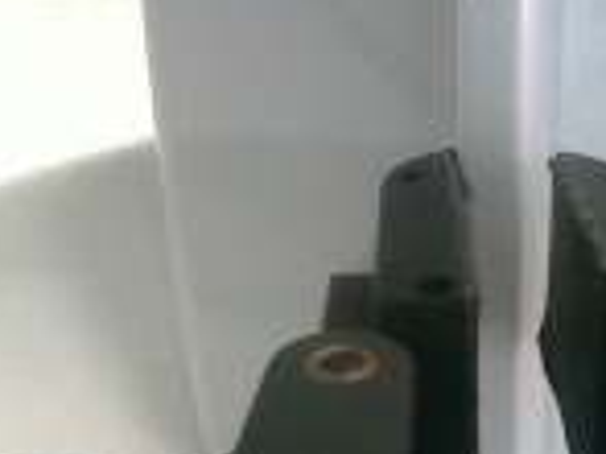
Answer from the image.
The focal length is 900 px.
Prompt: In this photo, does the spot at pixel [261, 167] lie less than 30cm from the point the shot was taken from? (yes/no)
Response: Yes.

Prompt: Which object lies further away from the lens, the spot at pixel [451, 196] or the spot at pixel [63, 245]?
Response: The more distant is the spot at pixel [63, 245].

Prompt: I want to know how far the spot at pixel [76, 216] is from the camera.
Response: About 41.8cm from the camera.

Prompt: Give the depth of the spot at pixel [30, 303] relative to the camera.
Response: Somewhere near 38.4cm.

